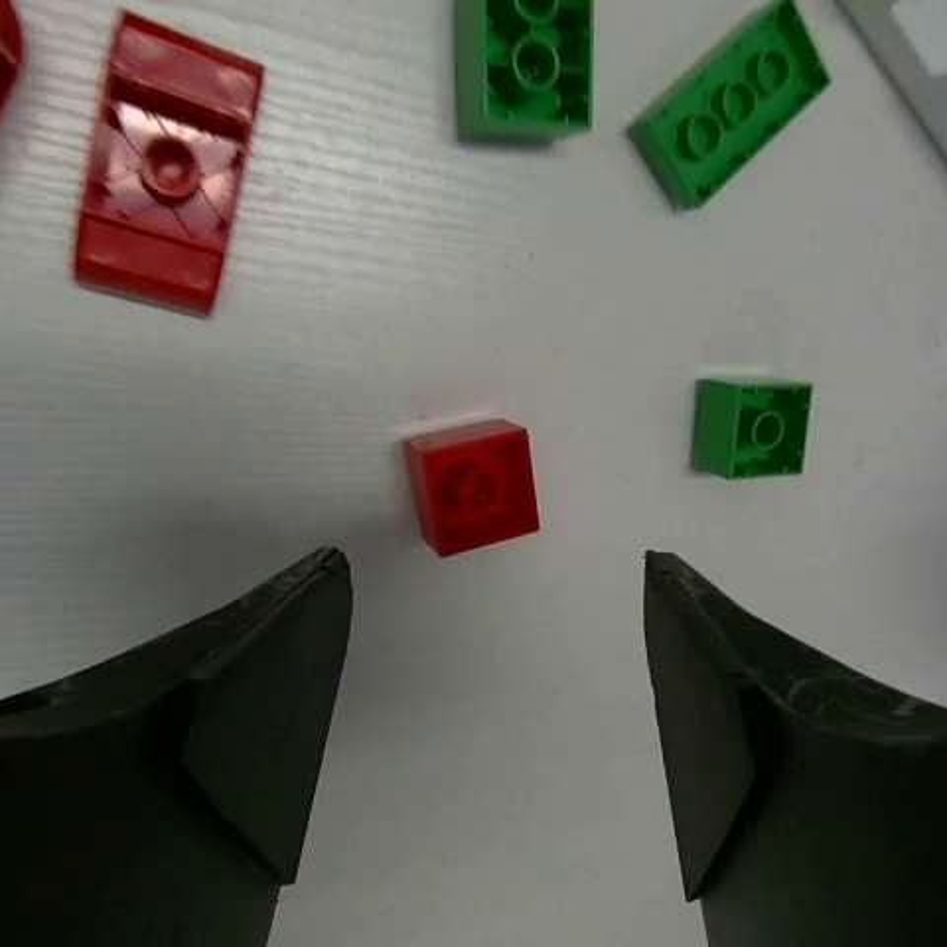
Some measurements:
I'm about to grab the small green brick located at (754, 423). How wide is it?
0.037 m

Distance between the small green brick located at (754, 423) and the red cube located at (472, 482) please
0.098 m

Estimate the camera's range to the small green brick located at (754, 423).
0.255 m

